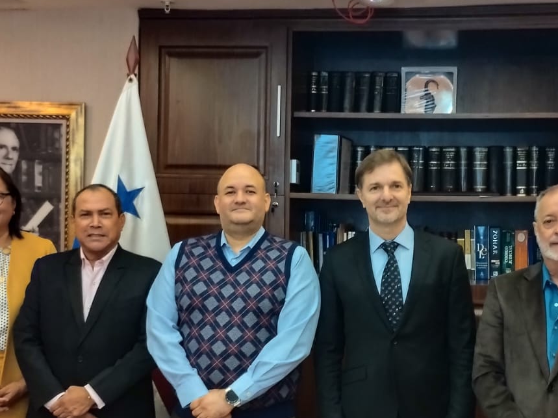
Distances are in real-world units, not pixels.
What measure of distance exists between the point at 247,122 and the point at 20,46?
1182 mm

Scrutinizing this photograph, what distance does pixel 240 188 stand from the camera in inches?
90.9

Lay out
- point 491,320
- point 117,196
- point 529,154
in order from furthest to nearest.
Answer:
point 529,154 > point 117,196 > point 491,320

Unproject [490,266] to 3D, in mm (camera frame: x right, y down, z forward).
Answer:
(1006, 273, 3379)

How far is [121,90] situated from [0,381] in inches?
59.6

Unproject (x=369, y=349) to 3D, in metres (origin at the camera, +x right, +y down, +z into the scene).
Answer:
(0.28, 0.43, 2.18)

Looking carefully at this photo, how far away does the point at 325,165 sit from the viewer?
3.40m

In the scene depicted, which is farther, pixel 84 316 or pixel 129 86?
pixel 129 86

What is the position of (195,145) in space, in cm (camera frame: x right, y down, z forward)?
(-38, -29, 342)

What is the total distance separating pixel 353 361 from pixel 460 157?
4.93 ft

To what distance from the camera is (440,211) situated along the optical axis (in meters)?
3.60

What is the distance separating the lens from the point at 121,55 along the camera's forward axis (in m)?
3.52

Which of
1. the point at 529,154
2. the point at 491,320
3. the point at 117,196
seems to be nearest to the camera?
the point at 491,320

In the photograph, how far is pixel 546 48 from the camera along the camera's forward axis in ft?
11.5

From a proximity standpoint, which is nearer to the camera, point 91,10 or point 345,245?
point 345,245

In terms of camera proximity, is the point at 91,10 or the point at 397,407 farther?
the point at 91,10

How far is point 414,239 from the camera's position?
225 centimetres

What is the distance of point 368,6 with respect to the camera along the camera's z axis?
313cm

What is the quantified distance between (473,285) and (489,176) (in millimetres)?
515

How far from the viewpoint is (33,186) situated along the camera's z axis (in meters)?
3.57

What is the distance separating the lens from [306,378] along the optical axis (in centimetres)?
332

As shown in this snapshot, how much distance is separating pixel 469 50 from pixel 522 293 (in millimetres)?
1854

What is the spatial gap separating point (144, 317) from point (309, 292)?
0.59 m
